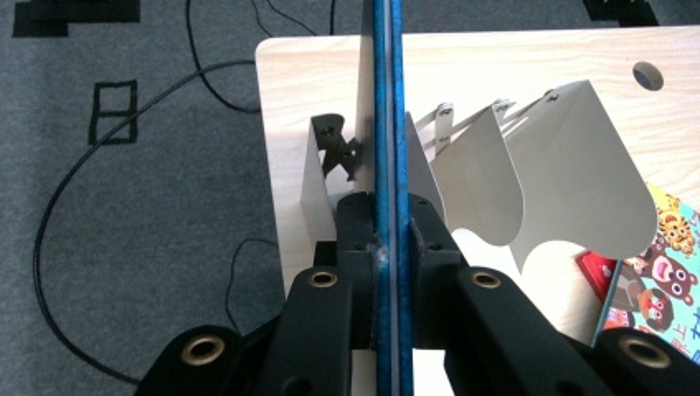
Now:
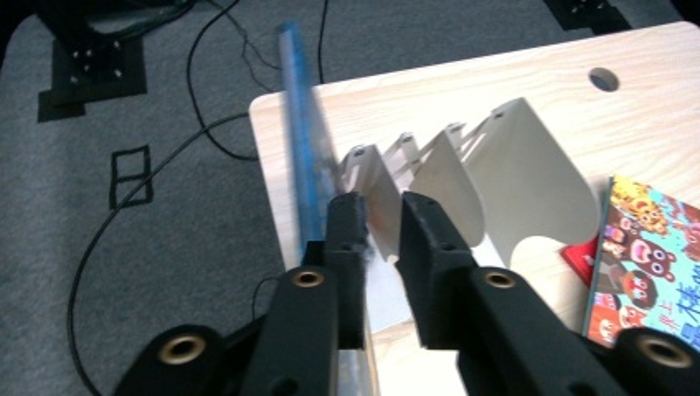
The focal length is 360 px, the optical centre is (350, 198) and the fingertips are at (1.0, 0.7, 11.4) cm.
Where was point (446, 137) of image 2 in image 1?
[491, 115]
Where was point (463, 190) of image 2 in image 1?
[493, 177]
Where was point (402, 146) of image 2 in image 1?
[436, 118]
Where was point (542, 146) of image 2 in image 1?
[599, 141]
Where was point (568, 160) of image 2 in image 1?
[630, 162]
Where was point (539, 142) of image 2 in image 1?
[595, 136]
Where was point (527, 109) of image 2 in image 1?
[590, 95]
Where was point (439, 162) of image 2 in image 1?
[472, 143]
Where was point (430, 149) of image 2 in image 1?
[464, 127]
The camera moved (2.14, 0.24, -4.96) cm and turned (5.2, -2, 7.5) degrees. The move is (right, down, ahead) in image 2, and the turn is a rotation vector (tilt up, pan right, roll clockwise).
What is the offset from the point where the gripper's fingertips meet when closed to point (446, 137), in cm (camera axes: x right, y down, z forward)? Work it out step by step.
Same point in image 1: (491, 115)
Lens distortion: small
With the camera's turn undone = (491, 115) rotated by (-5.2, 2, -7.5) degrees = (493, 130)
Parallax in x = 493 - 446 = 47 px
Pixels from centre = 493 - 350 = 143 px
Depth = (focal length · move right - pixels from centre · move ahead) / parallax = (360 · 2.14 - 143 · (-4.96)) / 47 = (770.4 - (-709.28)) / 47 = 1479.68 / 47 = 31.5 cm
Right of the camera = (x - centre x) · depth / focal length = (446 - 350) · 31.5 / 360 = 8.4 cm
Down from the camera = (y - centre y) · depth / focal length = (137 - 198) · 31.5 / 360 = -5.3 cm
Offset = (right, down, depth) - fingertips = (8.4, -5.3, 31.5) - (1.0, 0.7, 11.4) = (7.4, -6.0, 20.1) cm
Between the fingers? no
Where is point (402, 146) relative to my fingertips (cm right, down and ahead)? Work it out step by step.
Same point in image 1: (436, 118)
Lens distortion: small
With the camera's turn undone = (436, 118) rotated by (-5.2, 2, -7.5) degrees = (439, 140)
Parallax in x = 439 - 402 = 37 px
Pixels from centre = 439 - 350 = 89 px
Depth = (focal length · move right - pixels from centre · move ahead) / parallax = (360 · 2.14 - 89 · (-4.96)) / 37 = (770.4 - (-441.44)) / 37 = 1211.84 / 37 = 32.8 cm
Right of the camera = (x - centre x) · depth / focal length = (402 - 350) · 32.8 / 360 = 4.7 cm
Down from the camera = (y - centre y) · depth / focal length = (146 - 198) · 32.8 / 360 = -4.7 cm
Offset = (right, down, depth) - fingertips = (4.7, -4.7, 32.8) - (1.0, 0.7, 11.4) = (3.7, -5.4, 21.4) cm
Between the fingers? no
